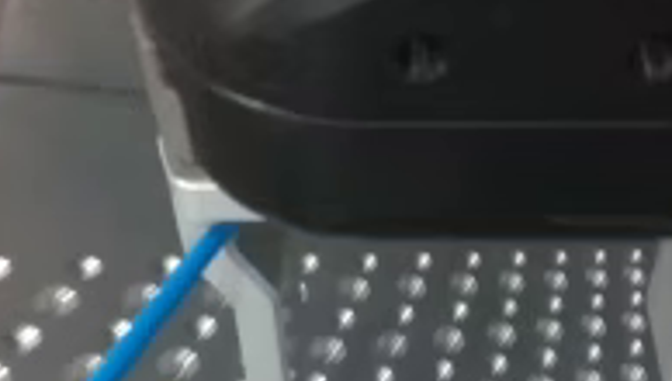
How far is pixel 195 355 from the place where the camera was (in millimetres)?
227

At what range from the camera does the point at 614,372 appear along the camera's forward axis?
292mm

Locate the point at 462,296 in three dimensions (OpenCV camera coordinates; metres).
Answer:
(0.035, 0.029, 0.290)

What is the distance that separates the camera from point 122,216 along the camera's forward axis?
25.6cm

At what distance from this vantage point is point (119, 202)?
259mm

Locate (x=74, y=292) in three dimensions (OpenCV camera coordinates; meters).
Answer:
(-0.056, 0.022, 0.227)

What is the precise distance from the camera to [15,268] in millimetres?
226

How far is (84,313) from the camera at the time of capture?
0.735ft

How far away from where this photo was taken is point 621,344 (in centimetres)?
30.6

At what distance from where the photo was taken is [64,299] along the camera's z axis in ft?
0.740

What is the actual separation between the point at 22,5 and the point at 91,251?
0.340 feet

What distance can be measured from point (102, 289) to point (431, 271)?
0.322 feet

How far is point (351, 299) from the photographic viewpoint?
267mm

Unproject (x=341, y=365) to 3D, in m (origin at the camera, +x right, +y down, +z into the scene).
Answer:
(0.001, 0.041, 0.244)
